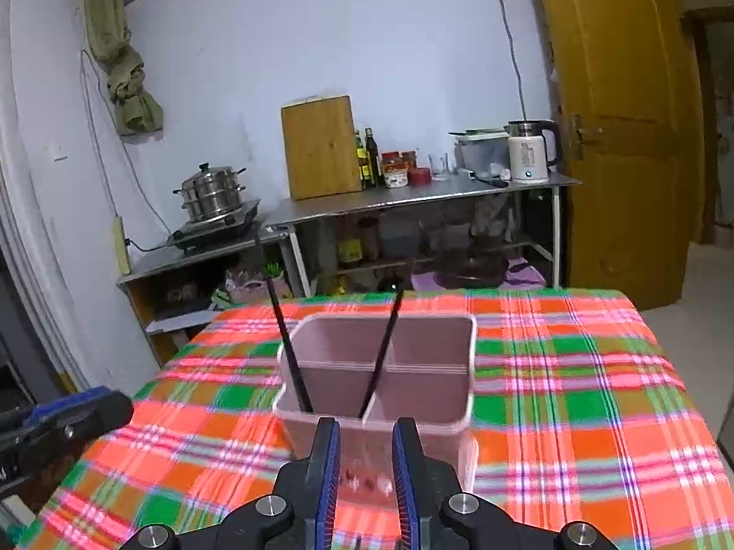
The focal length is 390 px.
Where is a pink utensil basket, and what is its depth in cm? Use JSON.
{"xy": [426, 381], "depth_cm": 27.8}
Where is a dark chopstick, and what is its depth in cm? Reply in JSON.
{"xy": [381, 357], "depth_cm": 28.1}
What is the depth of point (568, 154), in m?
1.271
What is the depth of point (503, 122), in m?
1.529
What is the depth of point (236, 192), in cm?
142.8
